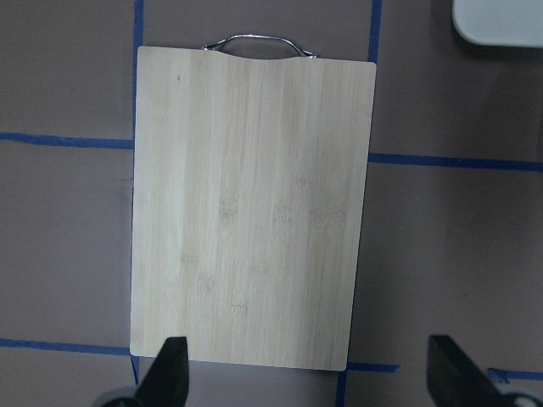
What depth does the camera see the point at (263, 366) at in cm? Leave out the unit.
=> 45.2
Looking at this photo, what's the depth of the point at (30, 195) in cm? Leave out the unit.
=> 43.0
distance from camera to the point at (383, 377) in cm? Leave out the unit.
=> 45.2
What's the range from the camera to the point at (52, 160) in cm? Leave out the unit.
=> 42.4
